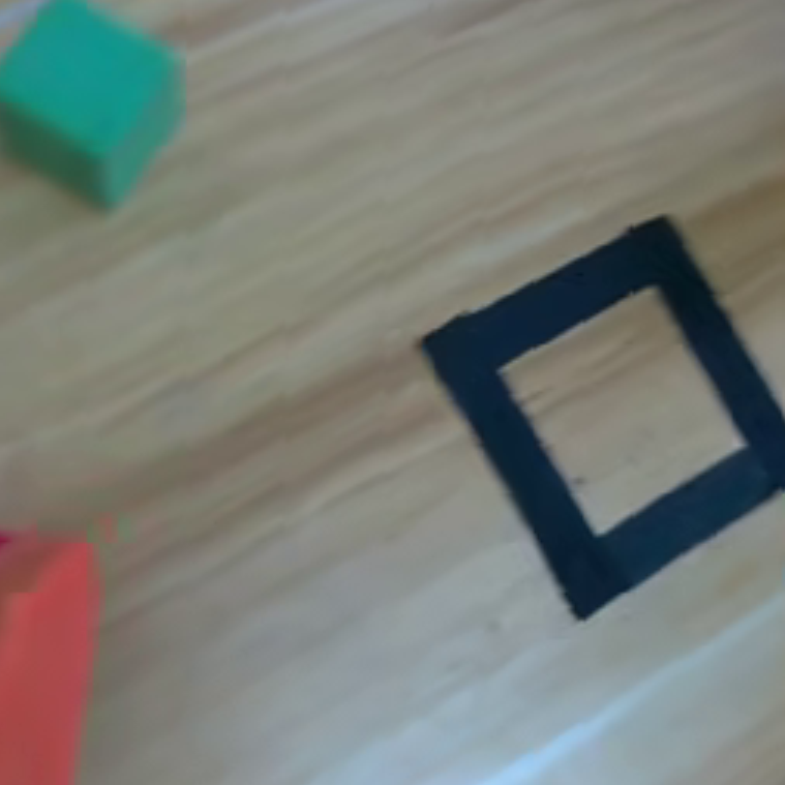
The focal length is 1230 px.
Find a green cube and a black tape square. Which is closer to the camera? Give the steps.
Green cube: pixel (85, 97), depth ≈ 34.3 cm
Black tape square: pixel (594, 569), depth ≈ 38.8 cm
Comparison: 34.3 < 38.8
Closer to the camera: green cube
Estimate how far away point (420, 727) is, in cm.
36.9
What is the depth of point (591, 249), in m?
0.408
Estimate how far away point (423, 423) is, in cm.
38.6
